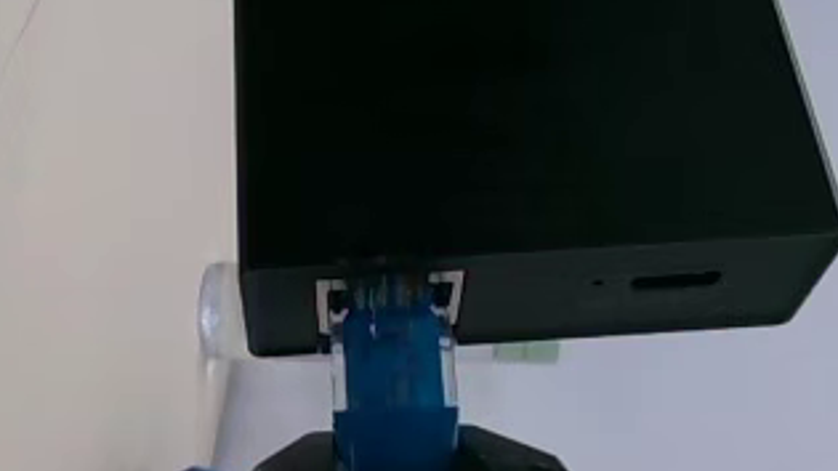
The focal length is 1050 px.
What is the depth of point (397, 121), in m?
0.10
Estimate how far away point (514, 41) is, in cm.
10.5
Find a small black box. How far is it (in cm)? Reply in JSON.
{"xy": [575, 129], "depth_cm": 10.1}
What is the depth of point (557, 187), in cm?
9.8
